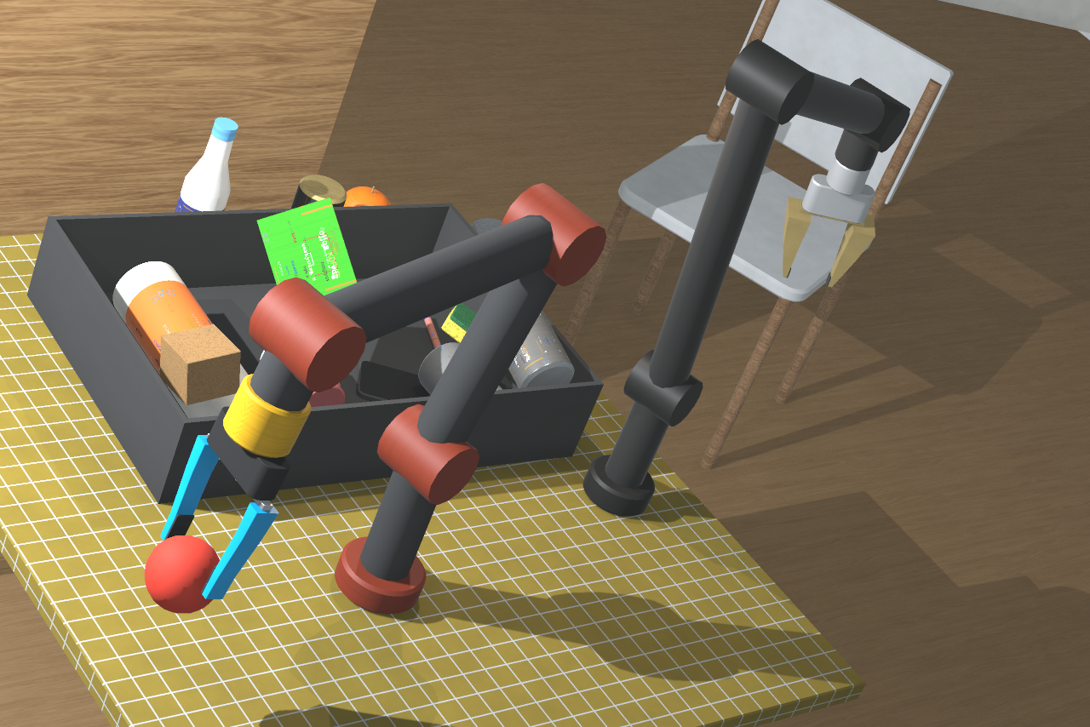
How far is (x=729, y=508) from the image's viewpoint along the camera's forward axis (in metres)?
4.78

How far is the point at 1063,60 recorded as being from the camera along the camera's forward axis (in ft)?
24.32

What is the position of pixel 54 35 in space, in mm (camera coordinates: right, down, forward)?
(-673, -450, 3259)

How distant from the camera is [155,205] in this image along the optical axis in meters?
3.57

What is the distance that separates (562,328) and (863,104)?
2276mm

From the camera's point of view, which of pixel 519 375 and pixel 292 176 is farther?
pixel 292 176

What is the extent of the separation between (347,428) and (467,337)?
305mm

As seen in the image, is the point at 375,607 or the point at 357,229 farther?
the point at 357,229

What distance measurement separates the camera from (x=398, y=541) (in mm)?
2662

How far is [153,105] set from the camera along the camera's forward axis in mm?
3442

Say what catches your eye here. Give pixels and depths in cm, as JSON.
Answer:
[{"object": "pen", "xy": [432, 332], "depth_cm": 318.6}]

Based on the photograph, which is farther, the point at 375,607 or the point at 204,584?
the point at 375,607

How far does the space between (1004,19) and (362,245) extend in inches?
186.50

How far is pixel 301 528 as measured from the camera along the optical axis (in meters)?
2.77

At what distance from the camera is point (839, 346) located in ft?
17.94

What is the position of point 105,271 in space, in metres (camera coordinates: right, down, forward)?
(-0.554, -0.115, 2.997)

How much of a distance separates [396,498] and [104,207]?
3.519 feet

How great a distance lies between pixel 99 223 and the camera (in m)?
2.94
